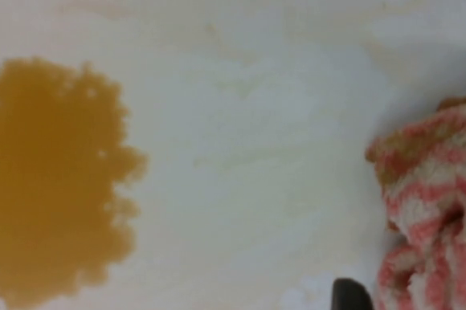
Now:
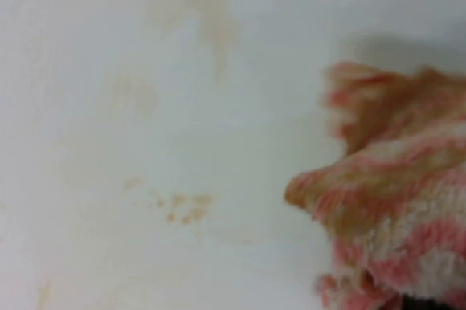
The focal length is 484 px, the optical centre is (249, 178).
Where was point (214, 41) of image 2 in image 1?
out of view
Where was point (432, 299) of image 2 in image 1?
on the gripper
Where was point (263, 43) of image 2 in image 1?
out of view
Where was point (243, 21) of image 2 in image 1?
out of view
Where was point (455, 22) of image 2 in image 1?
out of view
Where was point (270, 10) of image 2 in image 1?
out of view
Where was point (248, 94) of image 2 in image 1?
out of view
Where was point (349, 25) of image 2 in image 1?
out of view
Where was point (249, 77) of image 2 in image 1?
out of view
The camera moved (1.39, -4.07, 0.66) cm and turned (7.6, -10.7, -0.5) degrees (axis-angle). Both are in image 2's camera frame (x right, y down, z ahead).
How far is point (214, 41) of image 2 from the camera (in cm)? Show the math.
Same point in image 1: out of view, so can't triangulate
Estimated depth ~ 26.9 cm
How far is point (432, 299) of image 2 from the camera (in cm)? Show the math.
Same point in image 1: it moves with the camera, so can't triangulate
Estimated depth ~ 10.0 cm
